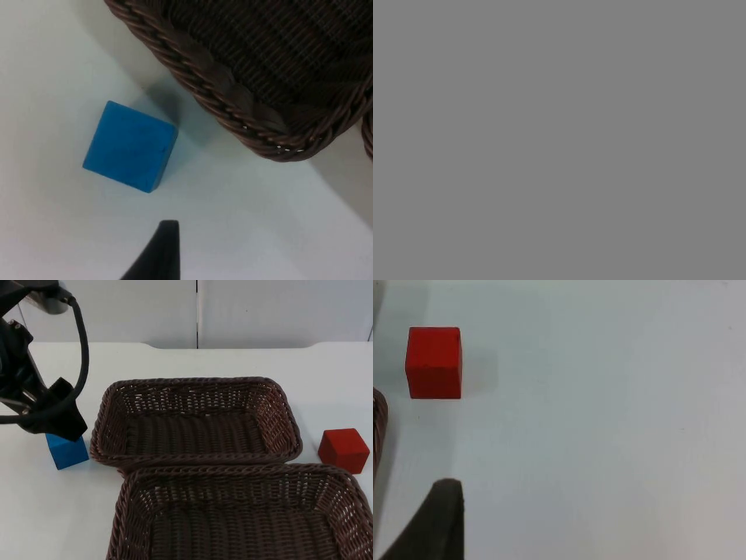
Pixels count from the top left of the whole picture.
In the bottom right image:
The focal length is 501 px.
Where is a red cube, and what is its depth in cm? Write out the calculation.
Pixel: (434, 362)
Edge pixels: (433, 327), (433, 398)
Size in the image = 398 - 327 = 71 px
Actual size ≈ 6.7 cm
Depth = focal length · actual size / size in the image = 501 · 6.7 / 71 = 47.3 cm
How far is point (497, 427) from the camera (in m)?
0.46
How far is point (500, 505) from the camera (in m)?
0.41
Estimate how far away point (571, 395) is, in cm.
48.5
